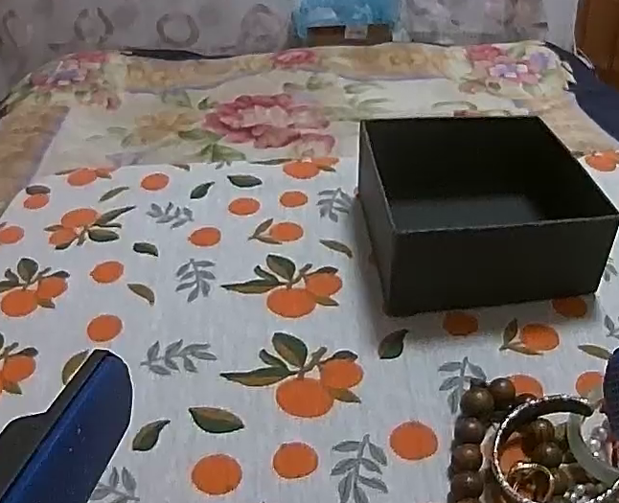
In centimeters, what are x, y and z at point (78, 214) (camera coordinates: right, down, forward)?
(-16.7, -2.4, 40.2)

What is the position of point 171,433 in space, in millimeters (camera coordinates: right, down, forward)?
(-64, 85, 259)

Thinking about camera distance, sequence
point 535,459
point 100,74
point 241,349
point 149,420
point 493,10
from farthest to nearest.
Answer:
1. point 493,10
2. point 100,74
3. point 241,349
4. point 149,420
5. point 535,459

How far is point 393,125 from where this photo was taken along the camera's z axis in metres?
0.381

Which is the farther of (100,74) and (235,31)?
(235,31)

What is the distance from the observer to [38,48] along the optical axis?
2.047 m

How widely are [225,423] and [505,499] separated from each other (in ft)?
0.419

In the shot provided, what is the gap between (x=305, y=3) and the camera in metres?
2.045

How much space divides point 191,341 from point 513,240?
17.5 cm

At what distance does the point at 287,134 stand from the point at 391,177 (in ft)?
2.497

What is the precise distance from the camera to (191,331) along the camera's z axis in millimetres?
311

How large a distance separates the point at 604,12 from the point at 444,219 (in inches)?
81.74

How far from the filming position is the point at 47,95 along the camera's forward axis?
4.105 ft

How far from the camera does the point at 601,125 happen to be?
3.832ft

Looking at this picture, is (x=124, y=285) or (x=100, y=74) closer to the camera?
(x=124, y=285)

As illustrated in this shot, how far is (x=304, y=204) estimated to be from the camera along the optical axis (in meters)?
0.405

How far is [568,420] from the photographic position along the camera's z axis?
248mm

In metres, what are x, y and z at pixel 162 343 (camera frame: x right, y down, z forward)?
(-0.078, 0.050, 0.305)

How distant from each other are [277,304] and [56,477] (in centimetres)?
24.4

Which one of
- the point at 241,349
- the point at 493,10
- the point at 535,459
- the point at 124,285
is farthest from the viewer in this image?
the point at 493,10

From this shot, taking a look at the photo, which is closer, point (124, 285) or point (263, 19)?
point (124, 285)

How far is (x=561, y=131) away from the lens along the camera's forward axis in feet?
3.711

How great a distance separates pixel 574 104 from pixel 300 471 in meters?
1.267
